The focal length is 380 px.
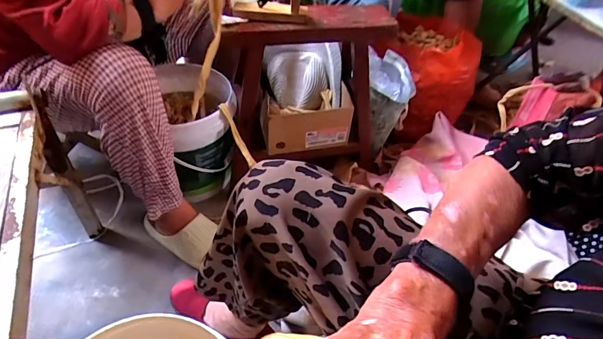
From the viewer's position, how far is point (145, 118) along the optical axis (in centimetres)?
62.5

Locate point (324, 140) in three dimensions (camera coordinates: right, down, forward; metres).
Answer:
(0.058, -0.074, 0.948)

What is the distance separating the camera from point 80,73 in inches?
23.40

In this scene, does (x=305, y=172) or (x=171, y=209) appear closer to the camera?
(x=305, y=172)

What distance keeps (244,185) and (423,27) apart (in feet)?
3.528

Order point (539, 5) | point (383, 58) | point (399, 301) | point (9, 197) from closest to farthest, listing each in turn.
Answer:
point (399, 301), point (9, 197), point (383, 58), point (539, 5)

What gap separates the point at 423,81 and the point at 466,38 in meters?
0.221

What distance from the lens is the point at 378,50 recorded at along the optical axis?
3.259ft

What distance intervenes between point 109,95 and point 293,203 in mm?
402

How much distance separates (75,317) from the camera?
2.499ft

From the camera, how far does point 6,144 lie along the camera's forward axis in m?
0.563

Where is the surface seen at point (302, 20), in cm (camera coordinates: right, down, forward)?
(0.2, -30.5, 76.6)

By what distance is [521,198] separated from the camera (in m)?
0.325

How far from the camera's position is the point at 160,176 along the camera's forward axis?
2.316ft

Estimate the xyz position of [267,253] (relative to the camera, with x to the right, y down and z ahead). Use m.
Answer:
(-0.036, 0.088, 0.391)

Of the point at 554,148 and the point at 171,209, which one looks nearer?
the point at 554,148

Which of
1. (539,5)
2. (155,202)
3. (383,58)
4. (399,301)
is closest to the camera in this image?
(399,301)

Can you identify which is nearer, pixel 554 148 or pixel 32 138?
pixel 554 148

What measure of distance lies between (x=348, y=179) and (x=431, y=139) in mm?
301

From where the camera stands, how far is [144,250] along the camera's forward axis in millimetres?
880

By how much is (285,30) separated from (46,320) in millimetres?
759

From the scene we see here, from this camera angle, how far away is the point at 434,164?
3.295ft

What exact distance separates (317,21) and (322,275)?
605 millimetres
